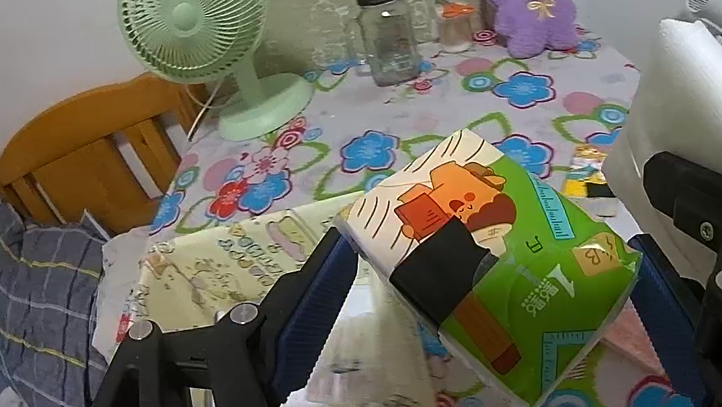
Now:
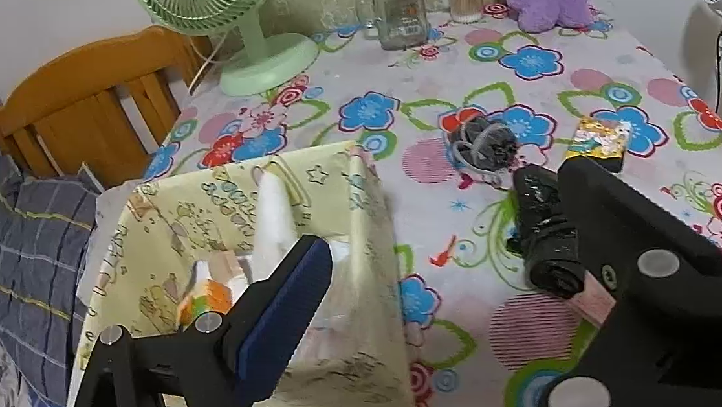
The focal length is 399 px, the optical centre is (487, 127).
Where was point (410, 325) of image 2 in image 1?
[432, 358]
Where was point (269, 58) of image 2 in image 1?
[265, 100]
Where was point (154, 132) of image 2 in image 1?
[156, 178]
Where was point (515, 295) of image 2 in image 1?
hidden
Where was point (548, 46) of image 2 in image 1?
[538, 71]
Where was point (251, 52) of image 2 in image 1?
[247, 95]
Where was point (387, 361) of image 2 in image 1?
[419, 399]
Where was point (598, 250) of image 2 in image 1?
moved
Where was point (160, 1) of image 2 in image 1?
[154, 52]
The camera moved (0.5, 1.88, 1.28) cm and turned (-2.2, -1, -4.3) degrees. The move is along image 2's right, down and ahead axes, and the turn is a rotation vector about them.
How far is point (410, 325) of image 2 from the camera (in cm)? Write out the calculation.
In image 1: (432, 358)
Lens distortion: too large to triangulate
Estimated depth ≈ 24.3 cm
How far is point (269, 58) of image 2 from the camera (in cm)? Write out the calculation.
In image 1: (265, 100)
Lens distortion: too large to triangulate
Estimated depth ≈ 54.1 cm
